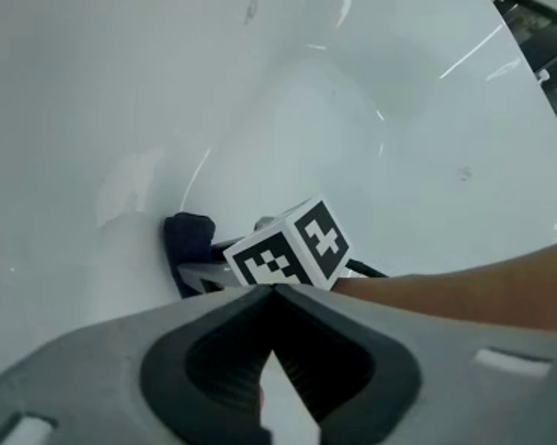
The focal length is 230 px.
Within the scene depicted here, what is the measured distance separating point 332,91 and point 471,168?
15.74 inches

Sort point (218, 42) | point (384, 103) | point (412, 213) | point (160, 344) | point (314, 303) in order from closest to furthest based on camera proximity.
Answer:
point (160, 344), point (314, 303), point (218, 42), point (412, 213), point (384, 103)

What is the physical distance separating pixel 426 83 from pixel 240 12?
20.99 inches

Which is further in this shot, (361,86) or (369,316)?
(361,86)

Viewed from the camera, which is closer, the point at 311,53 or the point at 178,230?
the point at 178,230

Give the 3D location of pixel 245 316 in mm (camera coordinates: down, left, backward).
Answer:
(37, 13, -89)

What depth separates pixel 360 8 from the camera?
46.7cm

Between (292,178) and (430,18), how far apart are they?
0.67 metres

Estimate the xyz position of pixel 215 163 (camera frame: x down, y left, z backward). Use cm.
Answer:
(-9.5, 10.4, -35.5)

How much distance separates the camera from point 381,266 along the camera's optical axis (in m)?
0.42

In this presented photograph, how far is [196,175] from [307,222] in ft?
0.72

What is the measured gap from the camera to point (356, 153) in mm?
528

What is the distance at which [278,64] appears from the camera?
0.47 metres

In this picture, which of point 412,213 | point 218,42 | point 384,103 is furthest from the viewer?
point 384,103

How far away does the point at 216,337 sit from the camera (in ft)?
0.24

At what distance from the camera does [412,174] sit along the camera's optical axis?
0.47 m

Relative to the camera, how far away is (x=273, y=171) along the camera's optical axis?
0.42 metres

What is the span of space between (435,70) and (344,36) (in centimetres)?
28.3

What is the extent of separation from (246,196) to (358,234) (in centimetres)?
23.9

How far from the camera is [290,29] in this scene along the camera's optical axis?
448mm

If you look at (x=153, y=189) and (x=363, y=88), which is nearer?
(x=153, y=189)

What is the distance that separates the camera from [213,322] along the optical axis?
78 mm

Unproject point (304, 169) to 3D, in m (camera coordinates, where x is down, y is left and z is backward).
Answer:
(-0.108, -0.053, -0.455)
